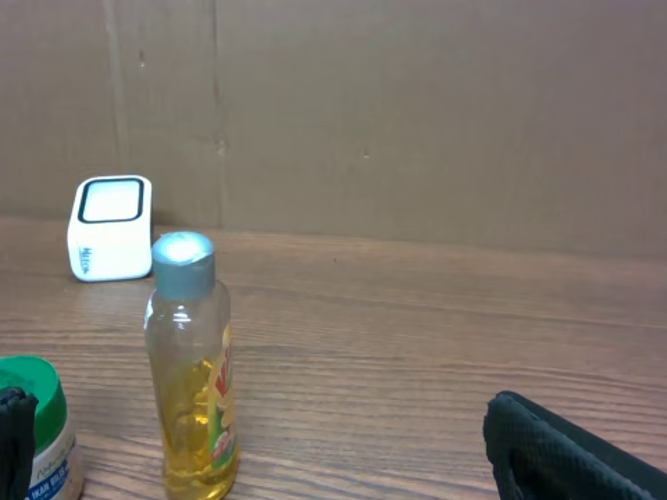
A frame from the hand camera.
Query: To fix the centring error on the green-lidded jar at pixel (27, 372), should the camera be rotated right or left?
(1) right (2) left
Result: 2
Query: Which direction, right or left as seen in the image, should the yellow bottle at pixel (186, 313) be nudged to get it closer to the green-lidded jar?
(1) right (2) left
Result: 2
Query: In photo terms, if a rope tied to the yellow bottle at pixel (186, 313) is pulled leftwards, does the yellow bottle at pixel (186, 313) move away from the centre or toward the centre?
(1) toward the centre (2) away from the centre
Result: 2
